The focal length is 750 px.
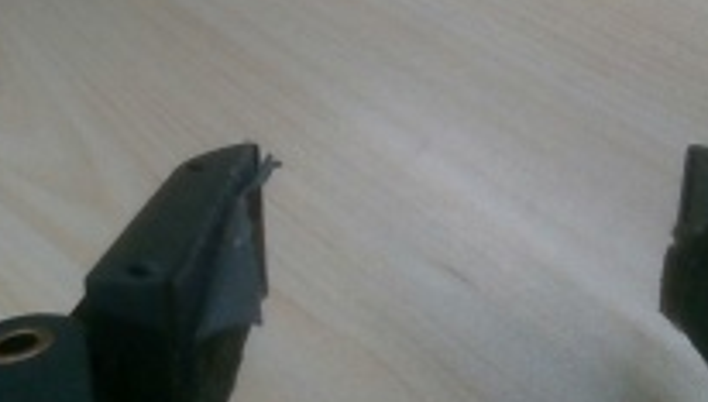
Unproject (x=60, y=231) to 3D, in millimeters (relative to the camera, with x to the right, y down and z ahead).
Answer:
(-61, 6, 162)

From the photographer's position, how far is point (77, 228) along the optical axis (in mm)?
161

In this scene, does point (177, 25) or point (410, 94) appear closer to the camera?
point (410, 94)

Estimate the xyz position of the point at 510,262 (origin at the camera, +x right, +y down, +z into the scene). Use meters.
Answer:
(0.029, 0.011, 0.137)

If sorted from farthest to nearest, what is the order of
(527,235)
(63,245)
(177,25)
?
1. (177,25)
2. (63,245)
3. (527,235)

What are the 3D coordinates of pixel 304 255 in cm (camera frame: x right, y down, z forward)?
(-0.9, 1.0, 14.7)

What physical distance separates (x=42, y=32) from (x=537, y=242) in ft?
0.44

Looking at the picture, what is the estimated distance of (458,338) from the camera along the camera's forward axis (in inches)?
5.24

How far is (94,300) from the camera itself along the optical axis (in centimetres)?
7.1

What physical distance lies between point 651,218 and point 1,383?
111 millimetres

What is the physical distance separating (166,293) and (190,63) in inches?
4.54

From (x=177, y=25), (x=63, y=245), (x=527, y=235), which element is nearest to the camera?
(x=527, y=235)

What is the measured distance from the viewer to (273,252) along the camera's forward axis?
149 mm

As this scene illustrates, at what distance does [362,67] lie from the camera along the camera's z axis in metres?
0.17

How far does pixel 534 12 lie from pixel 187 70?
8.1 cm

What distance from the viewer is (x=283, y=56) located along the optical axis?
17.1cm

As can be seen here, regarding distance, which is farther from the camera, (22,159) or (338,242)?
(22,159)

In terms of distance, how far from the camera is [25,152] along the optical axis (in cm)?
17.3

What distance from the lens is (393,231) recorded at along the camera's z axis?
5.72 inches

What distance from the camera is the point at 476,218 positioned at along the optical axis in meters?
0.14

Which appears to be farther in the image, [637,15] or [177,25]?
[177,25]

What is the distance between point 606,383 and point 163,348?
8.2 centimetres
